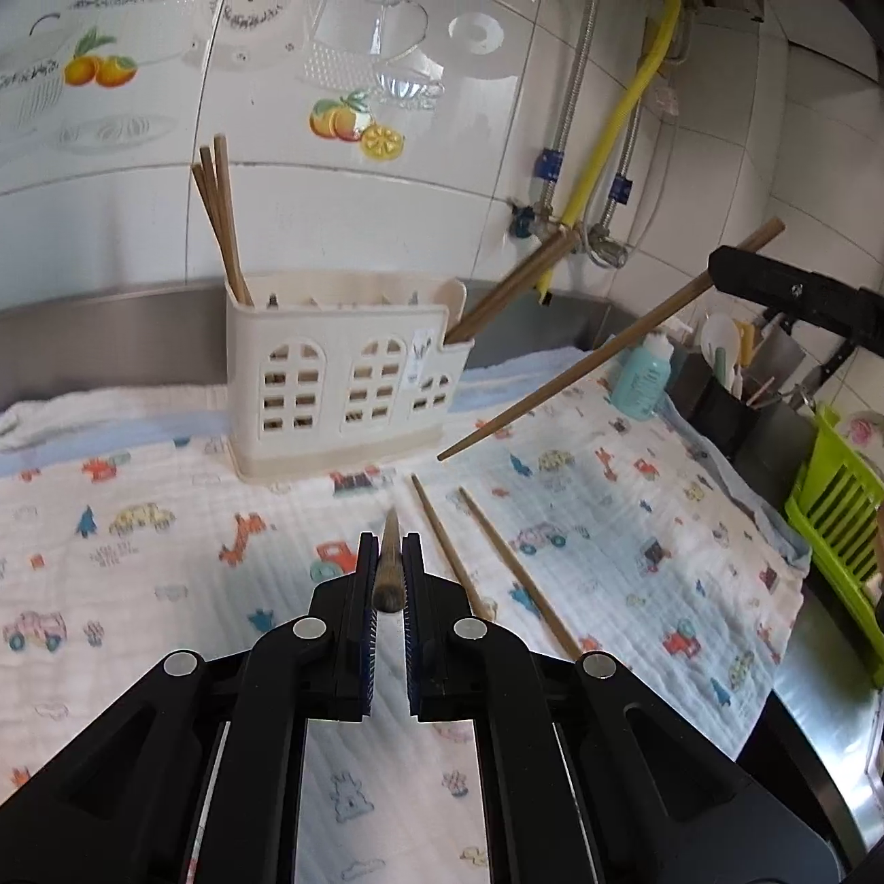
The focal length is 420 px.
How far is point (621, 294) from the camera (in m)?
0.619
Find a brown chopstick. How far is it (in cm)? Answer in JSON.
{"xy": [505, 551], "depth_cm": 30.0}
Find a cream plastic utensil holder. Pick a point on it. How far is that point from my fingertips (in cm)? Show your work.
Where the fingertips would meet: at (390, 549), depth ≈ 13.1 cm
Cream plastic utensil holder: at (343, 375), depth ≈ 28.4 cm
Forward = object depth - fingertip depth = 28.4 - 13.1 = 15.3 cm
Right of the fingertips ≈ -3.3 cm
Down from the fingertips ≈ -7.9 cm
Straight-line distance = √(forward² + right² + down²) = √(15.3² + (-3.3)² + (-7.9)²) = 17.5 cm
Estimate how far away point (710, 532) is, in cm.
36.4
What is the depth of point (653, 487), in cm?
40.9
